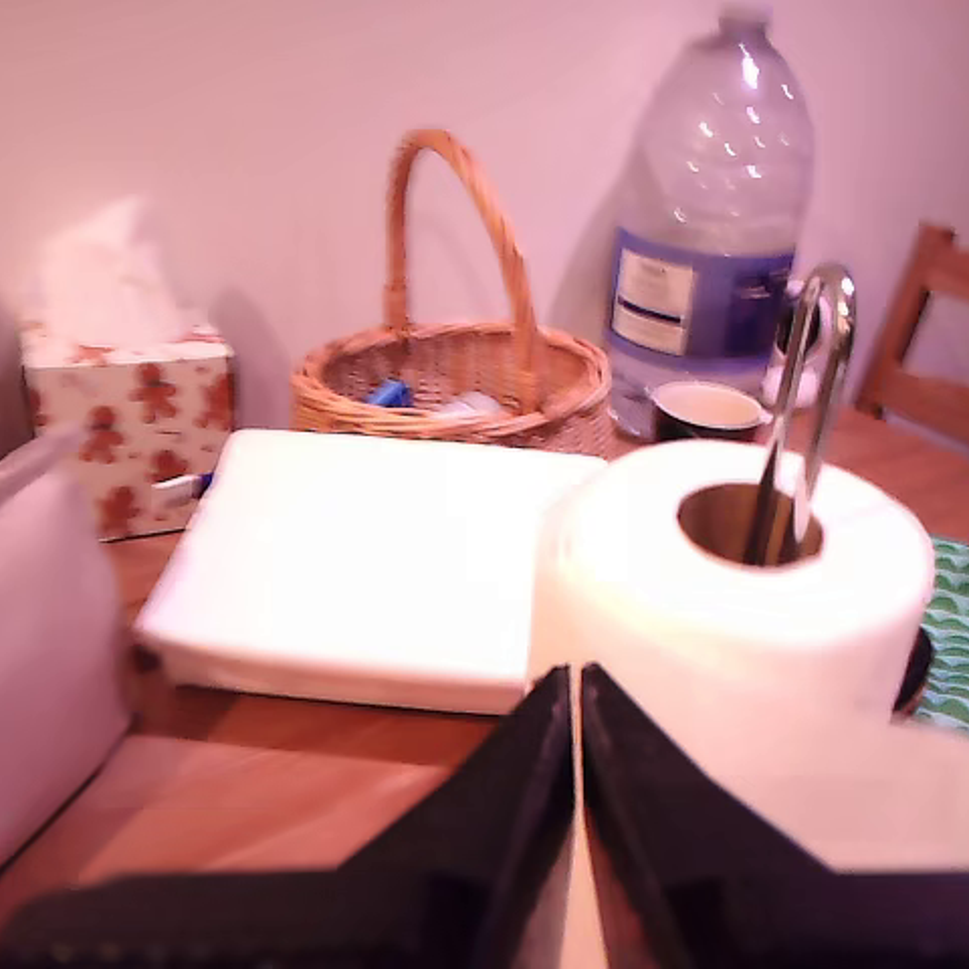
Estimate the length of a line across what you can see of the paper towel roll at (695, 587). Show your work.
Real size ≈ 8.8 cm
Endpoints: (542, 546), (910, 645)
Size in pixels = √((910 − 542)² + (645 − 546)²) = 381 px
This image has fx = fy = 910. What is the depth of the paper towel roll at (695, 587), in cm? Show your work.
Distance = focal length × real size / size in pixels = 910 × 8.8 / 381 = 21.0 cm
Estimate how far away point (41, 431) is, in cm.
54.9
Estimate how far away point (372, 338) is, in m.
0.652
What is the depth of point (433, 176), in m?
0.711
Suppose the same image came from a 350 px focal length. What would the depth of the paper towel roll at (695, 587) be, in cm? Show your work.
Distance = focal length × real size / size in pixels = 350 × 8.8 / 381 = 8.1 cm
